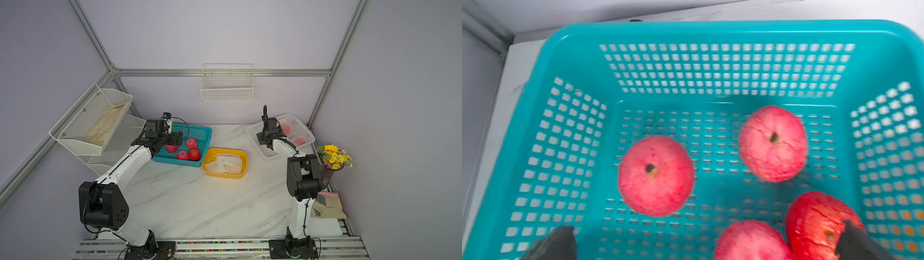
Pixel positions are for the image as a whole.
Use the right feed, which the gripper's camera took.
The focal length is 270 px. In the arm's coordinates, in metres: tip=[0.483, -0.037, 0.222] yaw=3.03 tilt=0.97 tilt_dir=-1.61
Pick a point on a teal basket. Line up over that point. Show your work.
Teal basket: at (707, 34)
Going straight down, the gripper lands at: (727, 243)
Offset right in the image: about -0.012 m
Offset up in the image: about 0.163 m
Image right, in the arm's axes = (cos(yaw), sin(yaw)) = (cos(3.03), sin(3.03)) = (-0.994, 0.111)
Image up, in the arm's axes = (-sin(yaw), cos(yaw)) = (-0.111, -0.994)
Move = offset right * image right + offset up * image up = -0.012 * (-0.994, 0.111) + 0.163 * (-0.111, -0.994) = (-0.006, -0.163) m
Target = tip + move = (0.483, -0.037) + (-0.006, -0.163) = (0.477, -0.200) m
Distance to move = sqrt((-0.006)^2 + (-0.163)^2) = 0.163 m
Lined up already (within 0.02 m)? 0.163 >= 0.02, so no
